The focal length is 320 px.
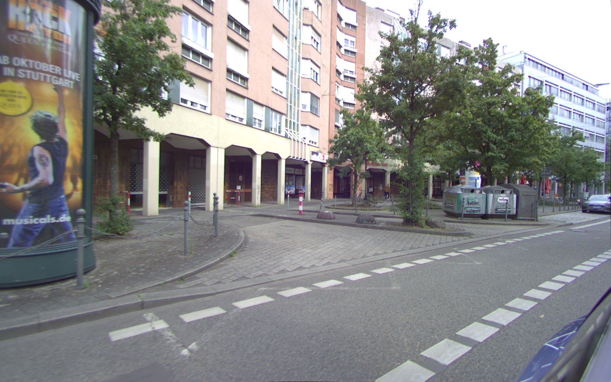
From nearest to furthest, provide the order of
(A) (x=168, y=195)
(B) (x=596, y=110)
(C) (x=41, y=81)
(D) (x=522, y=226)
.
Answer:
(C) (x=41, y=81) < (D) (x=522, y=226) < (A) (x=168, y=195) < (B) (x=596, y=110)

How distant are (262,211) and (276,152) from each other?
5.98 metres

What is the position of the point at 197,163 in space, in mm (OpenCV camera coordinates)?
(-6166, -1366, 18781)

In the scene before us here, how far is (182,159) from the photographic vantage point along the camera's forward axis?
1727 cm

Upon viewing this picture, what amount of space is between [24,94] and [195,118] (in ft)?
35.3

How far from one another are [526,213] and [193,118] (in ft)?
55.4

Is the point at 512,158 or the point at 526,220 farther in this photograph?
the point at 512,158

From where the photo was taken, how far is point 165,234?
8518 millimetres

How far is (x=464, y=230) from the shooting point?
10.8m

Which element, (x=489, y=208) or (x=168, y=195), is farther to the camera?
(x=168, y=195)

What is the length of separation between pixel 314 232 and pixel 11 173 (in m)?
7.55

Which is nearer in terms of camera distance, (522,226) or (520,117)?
(522,226)

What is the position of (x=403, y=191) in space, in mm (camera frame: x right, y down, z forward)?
(3931, 149, 12097)

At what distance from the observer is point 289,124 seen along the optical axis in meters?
24.2

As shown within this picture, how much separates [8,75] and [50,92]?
0.45m

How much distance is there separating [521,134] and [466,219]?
5571 mm

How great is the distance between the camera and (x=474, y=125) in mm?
18747

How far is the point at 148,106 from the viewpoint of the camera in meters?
7.53

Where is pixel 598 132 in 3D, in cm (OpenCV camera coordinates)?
(6337, -1118, 6744)

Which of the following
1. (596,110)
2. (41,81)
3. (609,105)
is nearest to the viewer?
(41,81)

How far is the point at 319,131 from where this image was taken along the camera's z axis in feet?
92.9

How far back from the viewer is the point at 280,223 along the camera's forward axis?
1205 centimetres

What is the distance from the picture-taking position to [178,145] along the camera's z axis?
16.6 metres
